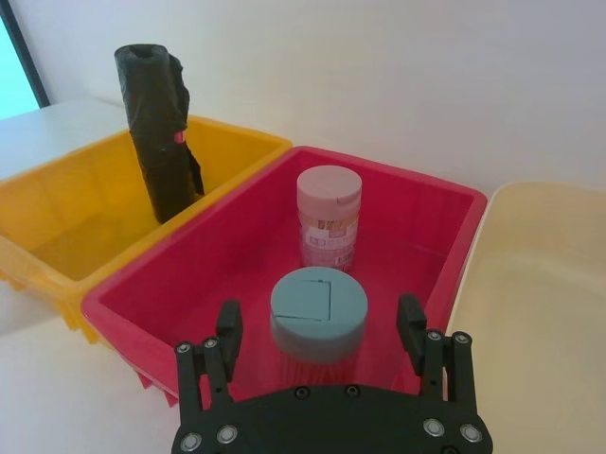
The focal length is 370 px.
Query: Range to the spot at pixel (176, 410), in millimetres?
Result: 227mm.
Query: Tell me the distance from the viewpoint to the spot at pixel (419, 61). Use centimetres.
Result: 35.2cm.
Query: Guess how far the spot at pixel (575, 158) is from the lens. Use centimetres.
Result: 32.9cm.
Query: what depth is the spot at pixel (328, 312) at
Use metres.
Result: 0.182m.
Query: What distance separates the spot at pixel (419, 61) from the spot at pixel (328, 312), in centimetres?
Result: 27.9cm.
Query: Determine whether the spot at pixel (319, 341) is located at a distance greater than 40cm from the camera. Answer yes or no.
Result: No.
